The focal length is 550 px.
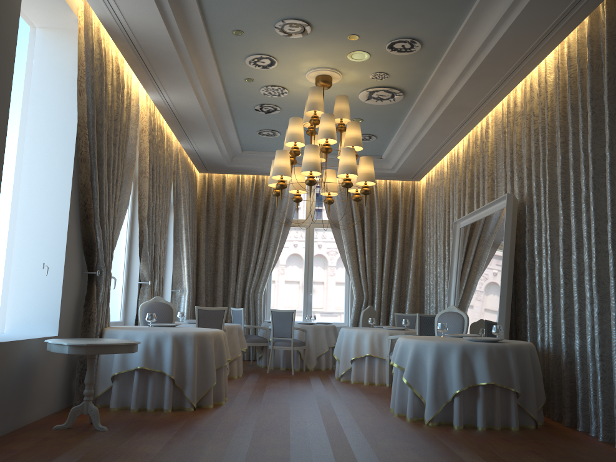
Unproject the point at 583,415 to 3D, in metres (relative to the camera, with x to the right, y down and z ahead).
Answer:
(2.74, 1.83, 5.50)

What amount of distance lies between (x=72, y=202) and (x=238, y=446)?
312 cm

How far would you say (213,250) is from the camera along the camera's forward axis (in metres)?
12.3

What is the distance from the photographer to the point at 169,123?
9.06 meters

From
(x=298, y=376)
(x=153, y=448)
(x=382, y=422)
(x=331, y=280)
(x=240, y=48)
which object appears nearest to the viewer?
(x=153, y=448)

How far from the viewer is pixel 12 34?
4.47 meters

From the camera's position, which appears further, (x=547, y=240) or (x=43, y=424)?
(x=547, y=240)

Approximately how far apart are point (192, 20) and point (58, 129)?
189cm

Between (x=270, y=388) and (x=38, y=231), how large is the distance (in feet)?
12.4

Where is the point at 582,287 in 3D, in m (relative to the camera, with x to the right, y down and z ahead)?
(2.80, 0.58, 5.67)

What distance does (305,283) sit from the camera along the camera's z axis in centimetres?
1249

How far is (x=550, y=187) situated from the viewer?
6.39m

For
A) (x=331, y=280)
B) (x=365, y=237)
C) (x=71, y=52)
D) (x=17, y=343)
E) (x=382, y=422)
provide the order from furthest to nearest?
(x=331, y=280), (x=365, y=237), (x=71, y=52), (x=382, y=422), (x=17, y=343)

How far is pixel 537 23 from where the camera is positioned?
564 cm

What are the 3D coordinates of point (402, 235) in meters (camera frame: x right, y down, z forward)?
(2.09, 0.11, 12.25)

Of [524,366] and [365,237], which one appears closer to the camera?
[524,366]

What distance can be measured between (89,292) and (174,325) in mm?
1178

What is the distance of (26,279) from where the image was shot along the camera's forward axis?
5621 millimetres

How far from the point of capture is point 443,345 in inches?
223

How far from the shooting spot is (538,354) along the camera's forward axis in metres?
6.50

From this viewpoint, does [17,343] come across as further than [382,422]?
No

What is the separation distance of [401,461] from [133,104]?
19.2ft

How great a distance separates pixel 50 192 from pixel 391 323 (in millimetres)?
7984
